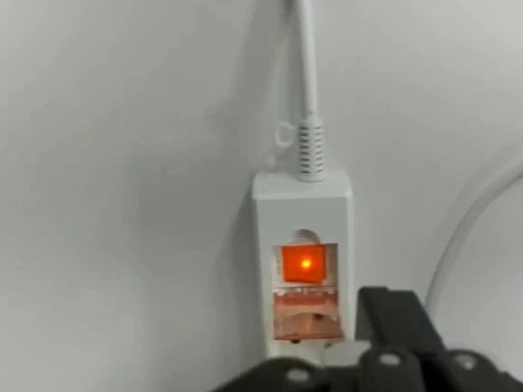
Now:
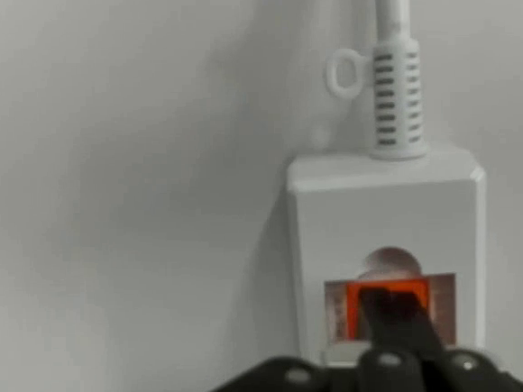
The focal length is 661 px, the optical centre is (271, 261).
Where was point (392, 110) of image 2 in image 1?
[307, 156]
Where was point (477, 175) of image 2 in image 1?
[348, 194]
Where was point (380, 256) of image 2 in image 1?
[298, 233]
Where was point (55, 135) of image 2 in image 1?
[115, 157]
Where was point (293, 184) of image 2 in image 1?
[255, 195]
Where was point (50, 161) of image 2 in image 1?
[112, 172]
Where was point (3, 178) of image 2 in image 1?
[82, 181]
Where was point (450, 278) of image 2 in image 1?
[335, 245]
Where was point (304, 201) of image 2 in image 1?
[261, 205]
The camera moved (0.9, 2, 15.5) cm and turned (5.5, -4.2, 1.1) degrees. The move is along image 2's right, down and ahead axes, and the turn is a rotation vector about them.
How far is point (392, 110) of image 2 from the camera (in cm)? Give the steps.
Match in image 1: (307, 156)
Lens distortion: small
With the camera's turn undone = (307, 156) rotated by (-5.5, 4.2, -1.1) degrees = (354, 219)
Shift in y = 219 − 110 = 109 px
Pixels from centre = 219 − 261 = -42 px
Depth = (focal length × move down − pixels from centre × move ahead) ÷ shift = (661 × 2 − (-42) × 15.5) ÷ 109 = (1322 − (-651)) ÷ 109 = 1973 ÷ 109 = 18.1 cm
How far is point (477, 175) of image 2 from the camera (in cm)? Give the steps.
Match in image 1: (348, 194)
Lens distortion: small
With the camera's turn undone = (348, 194) rotated by (-5.5, 4.2, -1.1) degrees = (396, 255)
Shift in x = 396 − 477 = -81 px
Pixels from centre = 396 − 271 = 125 px
Depth = (focal length × move right − pixels from centre × move ahead) ÷ shift = (661 × 0.9 − 125 × 15.5) ÷ (-81) = (594.9 − 1937.5) ÷ (-81) = -1342.6 ÷ (-81) = 16.6 cm
